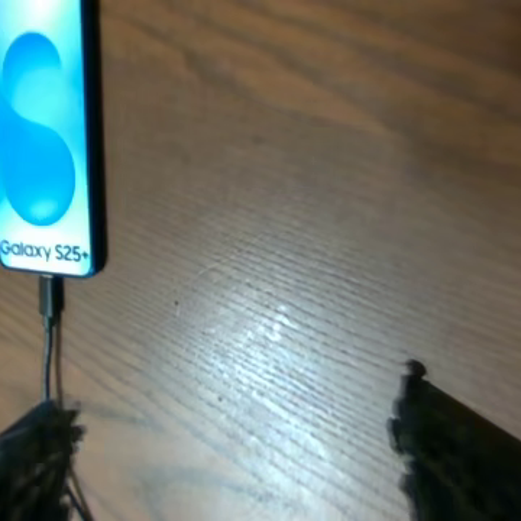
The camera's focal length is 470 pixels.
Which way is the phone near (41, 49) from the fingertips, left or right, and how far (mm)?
91 to the left
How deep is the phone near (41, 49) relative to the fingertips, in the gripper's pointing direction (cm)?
19.2
